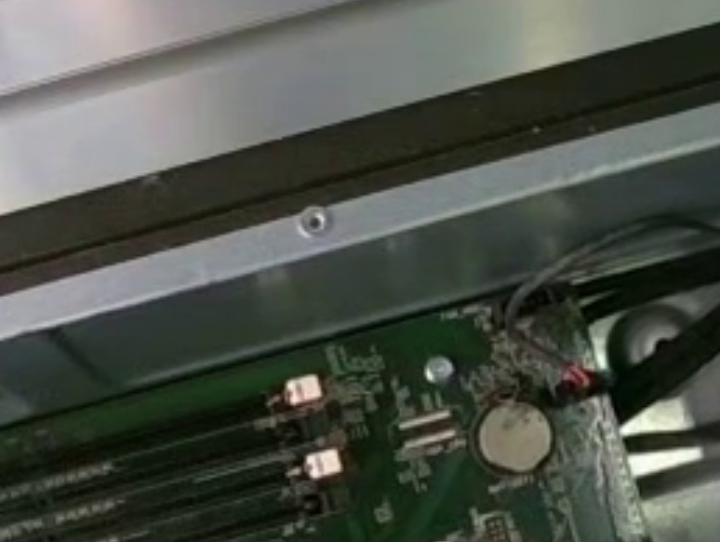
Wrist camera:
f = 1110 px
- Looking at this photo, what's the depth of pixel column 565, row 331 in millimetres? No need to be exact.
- 323 millimeters.
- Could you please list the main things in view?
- Circuit board, coin battery, memory slots, cables, metal panels, screw
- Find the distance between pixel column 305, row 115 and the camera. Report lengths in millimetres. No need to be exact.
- 341 millimeters.
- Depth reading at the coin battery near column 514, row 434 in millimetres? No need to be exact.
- 310 millimeters.
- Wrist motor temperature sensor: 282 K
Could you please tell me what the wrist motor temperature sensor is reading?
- The wrist motor temperature sensor is reading 282 K.
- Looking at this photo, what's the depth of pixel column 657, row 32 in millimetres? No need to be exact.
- 356 millimeters.
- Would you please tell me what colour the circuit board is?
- The circuit board is green.
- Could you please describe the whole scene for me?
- This is a slightly blurry view of the inside of some electronic equipment. Metal panels and a dark strip run diagonally across the upper part, with a circuit board below them. The board carries long slots with pale clips and a round silver battery, and dark cables run along the right side.
